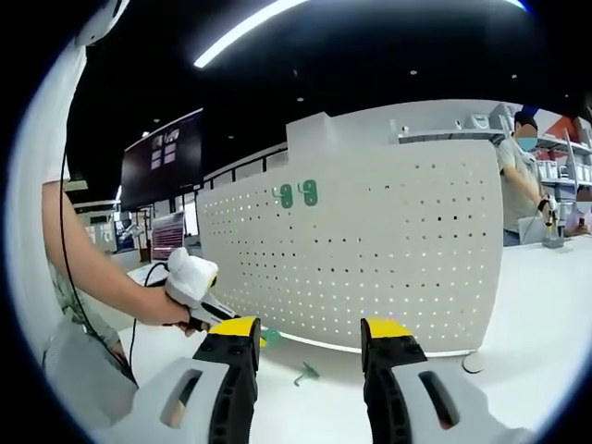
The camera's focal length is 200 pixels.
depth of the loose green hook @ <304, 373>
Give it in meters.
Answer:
0.283
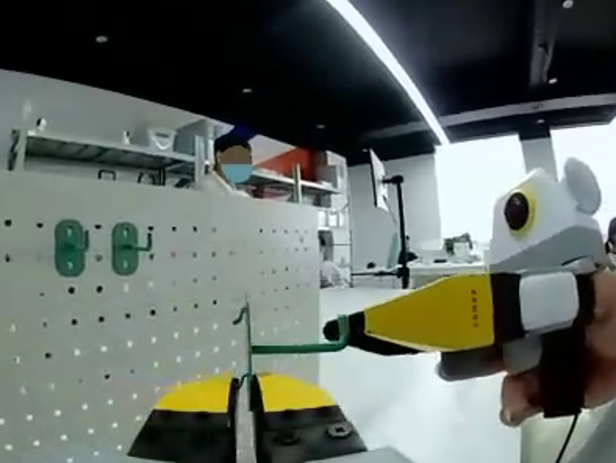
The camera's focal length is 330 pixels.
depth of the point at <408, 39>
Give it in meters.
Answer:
2.770
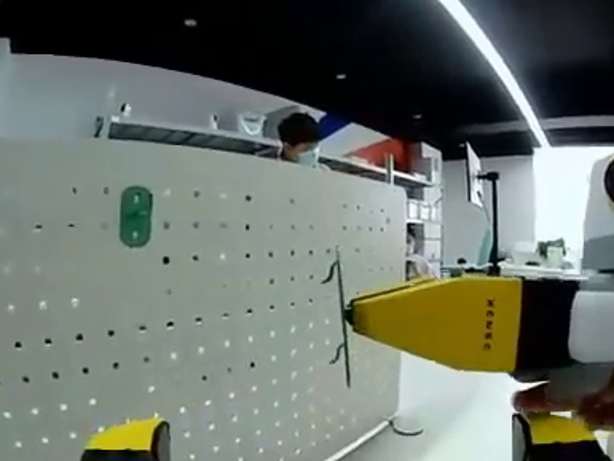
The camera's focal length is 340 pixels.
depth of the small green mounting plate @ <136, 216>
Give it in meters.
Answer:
0.230
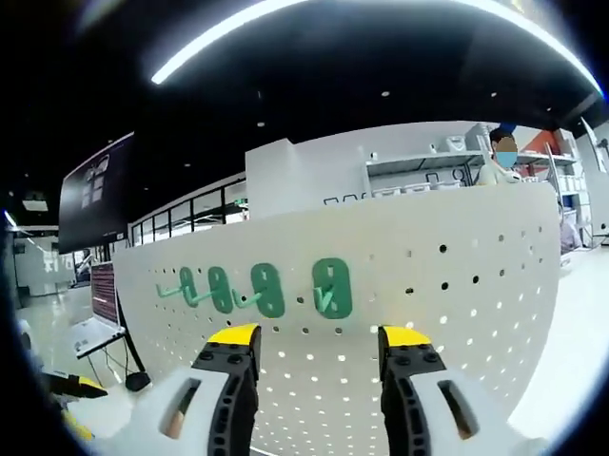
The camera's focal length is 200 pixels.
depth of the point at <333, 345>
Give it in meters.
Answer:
0.136
